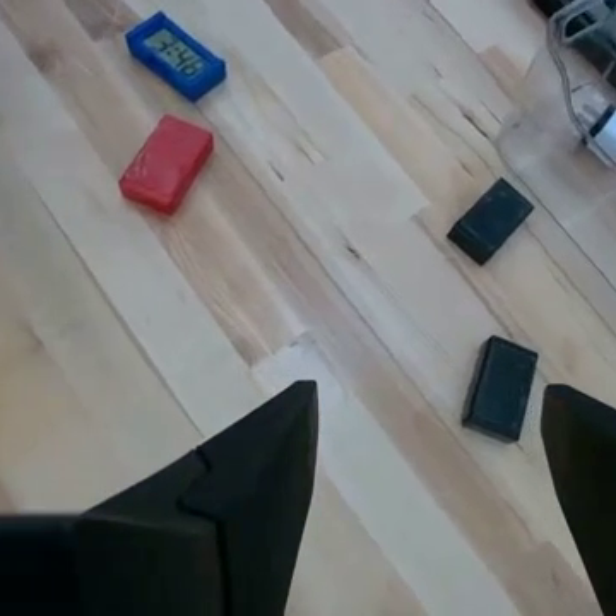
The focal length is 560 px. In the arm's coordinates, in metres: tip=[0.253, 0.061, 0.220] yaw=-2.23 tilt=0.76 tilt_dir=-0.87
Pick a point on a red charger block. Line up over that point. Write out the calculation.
Red charger block: at (158, 178)
Where the gripper would land: (317, 491)
Error right in the picture ≈ -0.113 m
Error up in the picture ≈ 0.185 m
Picture right, in the arm's axes = (cos(yaw), sin(yaw)) = (cos(-2.23), sin(-2.23)) = (-0.612, -0.790)
Picture up, in the arm's axes = (-sin(yaw), cos(yaw)) = (0.790, -0.612)
Move = error right * picture right + error up * picture up = -0.113 * (-0.612, -0.790) + 0.185 * (0.790, -0.612) = (0.215, -0.024) m
Target = tip + move = (0.253, 0.061) + (0.215, -0.024) = (0.468, 0.037) m
Length of the move = sqrt(0.215^2 + (-0.024)^2) = 0.216 m
Lined up before the move (within 0.02 m)? 0.216 >= 0.02, so no
